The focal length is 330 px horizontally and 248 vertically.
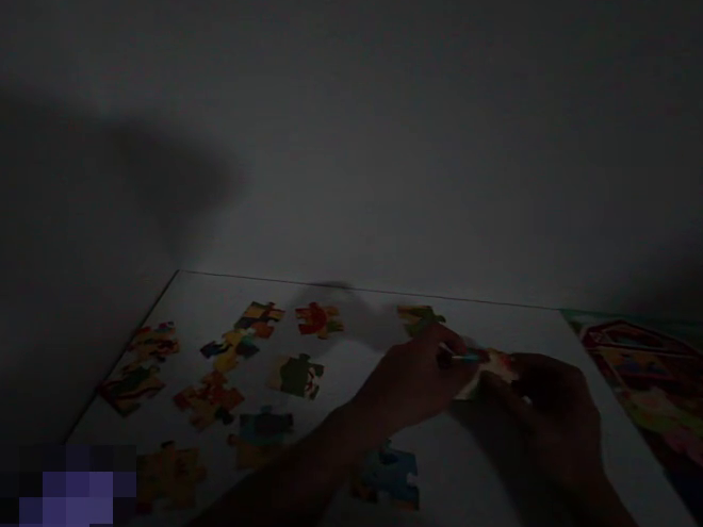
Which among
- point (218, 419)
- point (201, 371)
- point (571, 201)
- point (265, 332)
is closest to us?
point (218, 419)

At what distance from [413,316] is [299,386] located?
204mm

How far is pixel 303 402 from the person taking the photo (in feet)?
1.23

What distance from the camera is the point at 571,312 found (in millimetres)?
571

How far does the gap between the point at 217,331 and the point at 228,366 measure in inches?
2.48

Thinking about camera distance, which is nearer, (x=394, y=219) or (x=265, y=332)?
(x=265, y=332)

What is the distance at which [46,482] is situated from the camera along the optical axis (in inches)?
9.32

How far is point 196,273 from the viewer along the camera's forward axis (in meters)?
0.49

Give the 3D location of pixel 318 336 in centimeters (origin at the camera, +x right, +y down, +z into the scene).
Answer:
(-4.6, 12.7, 44.8)

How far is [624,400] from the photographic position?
46.1 centimetres

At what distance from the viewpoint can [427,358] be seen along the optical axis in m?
0.32

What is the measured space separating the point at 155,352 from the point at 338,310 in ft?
0.82

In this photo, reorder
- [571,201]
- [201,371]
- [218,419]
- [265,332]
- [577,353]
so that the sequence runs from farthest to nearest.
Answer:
[571,201], [577,353], [265,332], [201,371], [218,419]

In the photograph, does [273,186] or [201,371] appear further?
[273,186]

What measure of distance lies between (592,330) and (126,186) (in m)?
0.70

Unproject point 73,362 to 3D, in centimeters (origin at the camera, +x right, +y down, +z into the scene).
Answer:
(-33.2, 16.0, 35.3)

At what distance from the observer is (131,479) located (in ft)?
0.96

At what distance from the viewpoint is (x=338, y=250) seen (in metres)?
0.51

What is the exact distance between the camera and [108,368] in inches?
14.24

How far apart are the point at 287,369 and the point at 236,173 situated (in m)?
0.36

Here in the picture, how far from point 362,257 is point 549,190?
0.31 m

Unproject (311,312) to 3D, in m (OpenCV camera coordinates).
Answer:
(-0.059, 0.093, 0.476)
